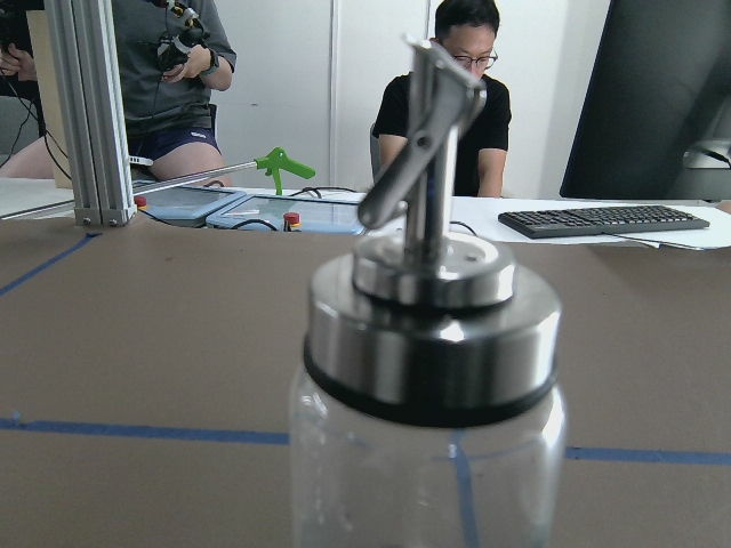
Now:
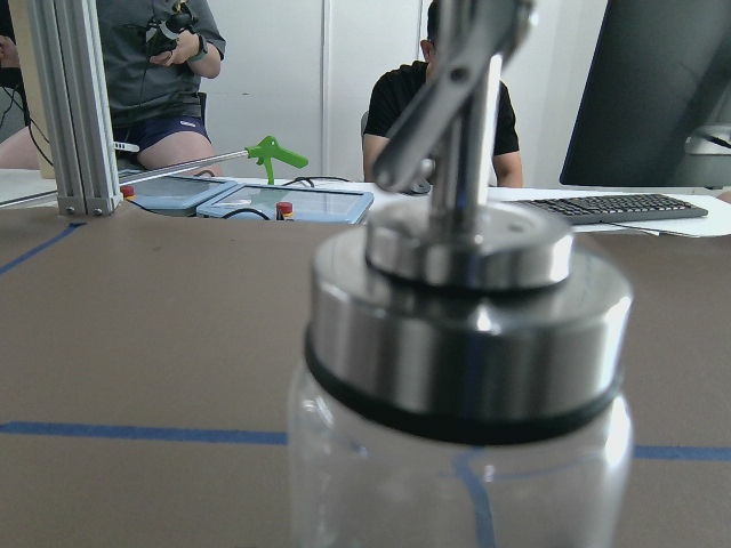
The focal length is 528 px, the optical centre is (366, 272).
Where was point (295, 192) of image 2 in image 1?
[302, 202]
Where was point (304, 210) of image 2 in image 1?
[311, 221]
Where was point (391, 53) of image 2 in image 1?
[399, 62]
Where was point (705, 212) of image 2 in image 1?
[706, 224]
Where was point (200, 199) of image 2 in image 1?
[210, 209]
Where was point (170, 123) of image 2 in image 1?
[181, 134]
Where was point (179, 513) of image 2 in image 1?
[191, 505]
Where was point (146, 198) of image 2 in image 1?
[158, 208]
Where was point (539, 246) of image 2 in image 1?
[488, 273]
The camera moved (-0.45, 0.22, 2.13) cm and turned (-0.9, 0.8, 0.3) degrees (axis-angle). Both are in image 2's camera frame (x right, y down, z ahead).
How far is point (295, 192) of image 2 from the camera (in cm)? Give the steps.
Same point in image 1: (302, 202)
Lens distortion: small
Corrected for the turn = (302, 202) rotated by (0.9, -0.8, -0.3) degrees = (294, 194)
Disparity in y = 194 - 192 = 2 px, too small to triangulate
Estimated depth: about 109.8 cm
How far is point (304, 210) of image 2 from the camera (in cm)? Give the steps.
Same point in image 1: (311, 221)
Lens distortion: small
Corrected for the turn = (311, 221) rotated by (0.9, -0.8, -0.3) degrees = (303, 213)
Disparity in y = 213 - 210 = 3 px, too small to triangulate
Estimated depth: about 97.8 cm
